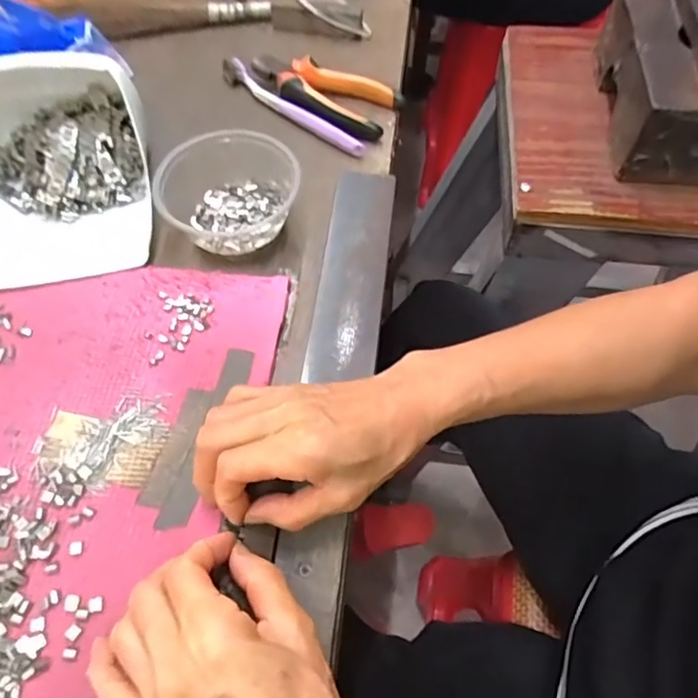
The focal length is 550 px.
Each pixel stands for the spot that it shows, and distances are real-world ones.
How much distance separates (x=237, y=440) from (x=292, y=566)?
3.54 inches

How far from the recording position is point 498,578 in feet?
2.027

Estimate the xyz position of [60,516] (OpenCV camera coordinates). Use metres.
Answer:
(-0.171, 0.099, 0.325)

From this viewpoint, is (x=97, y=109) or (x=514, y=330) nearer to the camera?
(x=514, y=330)

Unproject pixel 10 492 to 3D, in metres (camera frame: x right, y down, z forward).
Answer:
(-0.204, 0.087, 0.331)

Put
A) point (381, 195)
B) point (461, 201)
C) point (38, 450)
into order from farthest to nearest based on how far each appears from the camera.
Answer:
1. point (461, 201)
2. point (381, 195)
3. point (38, 450)

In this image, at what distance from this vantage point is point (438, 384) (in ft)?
1.032

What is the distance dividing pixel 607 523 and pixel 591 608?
0.372ft

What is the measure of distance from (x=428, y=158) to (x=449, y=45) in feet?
0.799

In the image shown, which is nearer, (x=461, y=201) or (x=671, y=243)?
(x=671, y=243)

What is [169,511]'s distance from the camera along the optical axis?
328mm

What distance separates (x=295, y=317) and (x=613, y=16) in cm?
47.0

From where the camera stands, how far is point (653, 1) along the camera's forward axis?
21.05 inches

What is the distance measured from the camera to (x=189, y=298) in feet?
1.311

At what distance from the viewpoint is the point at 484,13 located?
42.65 inches

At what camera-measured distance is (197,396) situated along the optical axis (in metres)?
0.364

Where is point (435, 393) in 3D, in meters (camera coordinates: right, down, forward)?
(0.049, 0.025, 0.310)

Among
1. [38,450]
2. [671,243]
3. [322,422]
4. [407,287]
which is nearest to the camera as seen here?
[322,422]

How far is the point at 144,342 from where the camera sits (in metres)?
0.385

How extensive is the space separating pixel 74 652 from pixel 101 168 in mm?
352

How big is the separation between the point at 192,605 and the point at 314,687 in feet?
0.207

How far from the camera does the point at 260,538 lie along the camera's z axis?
12.26 inches

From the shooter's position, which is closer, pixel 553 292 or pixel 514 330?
pixel 514 330
